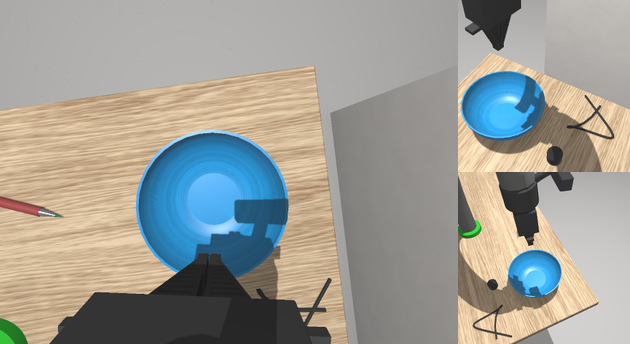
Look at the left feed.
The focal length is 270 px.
What's the camera's distance to the marker at column 26, row 208?
Answer: 34.1 cm
depth of the bowl at column 211, row 201
Answer: 35.6 cm
Say the depth of pixel column 448, row 212.
Answer: 61.6 cm
